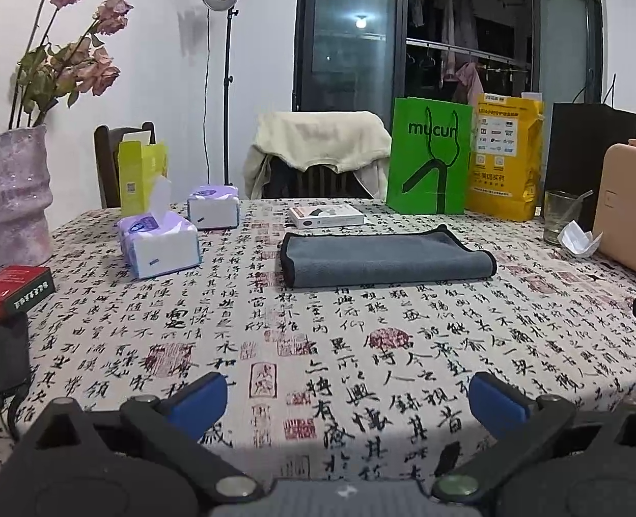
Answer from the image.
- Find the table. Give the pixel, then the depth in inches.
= (x=402, y=345), 14 in
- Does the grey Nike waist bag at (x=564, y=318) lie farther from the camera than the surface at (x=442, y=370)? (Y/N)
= not found
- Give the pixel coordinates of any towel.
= (x=384, y=262)
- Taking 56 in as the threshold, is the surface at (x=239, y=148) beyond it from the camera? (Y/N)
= Y
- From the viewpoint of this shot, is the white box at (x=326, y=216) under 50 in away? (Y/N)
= Y
